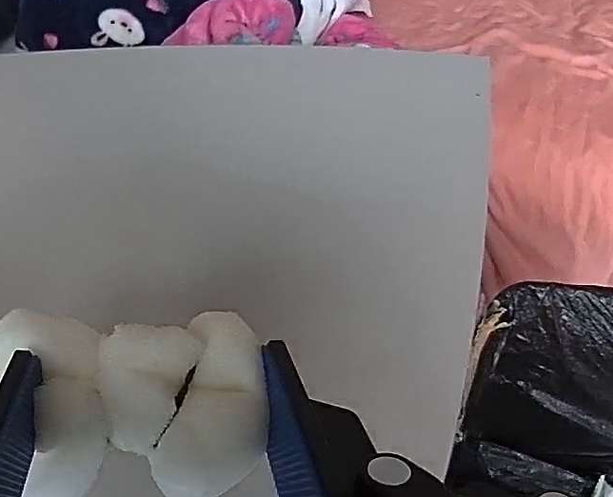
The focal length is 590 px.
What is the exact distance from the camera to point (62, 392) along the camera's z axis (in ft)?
0.362

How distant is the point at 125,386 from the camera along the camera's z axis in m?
0.115

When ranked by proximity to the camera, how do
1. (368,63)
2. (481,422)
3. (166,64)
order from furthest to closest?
1. (481,422)
2. (166,64)
3. (368,63)

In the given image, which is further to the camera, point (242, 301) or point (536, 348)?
point (536, 348)

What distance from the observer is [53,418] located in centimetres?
10.9

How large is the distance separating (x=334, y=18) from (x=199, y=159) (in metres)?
0.500

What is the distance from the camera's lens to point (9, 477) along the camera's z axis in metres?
0.082

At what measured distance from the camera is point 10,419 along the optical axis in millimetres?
86

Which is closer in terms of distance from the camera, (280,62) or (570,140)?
(280,62)

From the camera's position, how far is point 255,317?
0.219 metres

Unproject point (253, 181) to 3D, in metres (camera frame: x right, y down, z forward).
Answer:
(-0.024, -0.030, 0.267)

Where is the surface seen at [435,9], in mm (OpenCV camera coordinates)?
(231, -384, 899)

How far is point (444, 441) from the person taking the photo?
18.1 cm

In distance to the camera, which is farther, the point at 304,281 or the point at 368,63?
the point at 368,63

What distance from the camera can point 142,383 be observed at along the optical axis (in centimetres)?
11.5

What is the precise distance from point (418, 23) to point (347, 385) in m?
0.798

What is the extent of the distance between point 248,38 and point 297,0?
13.7 cm

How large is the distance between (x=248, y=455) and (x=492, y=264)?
2.318 ft

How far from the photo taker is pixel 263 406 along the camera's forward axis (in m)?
0.119

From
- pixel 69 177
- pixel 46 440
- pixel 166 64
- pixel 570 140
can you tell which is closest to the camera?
pixel 46 440

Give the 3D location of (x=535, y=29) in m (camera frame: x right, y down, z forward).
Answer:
(0.388, -0.335, 0.849)

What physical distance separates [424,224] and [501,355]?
0.149 metres

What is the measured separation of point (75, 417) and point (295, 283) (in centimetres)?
12.6
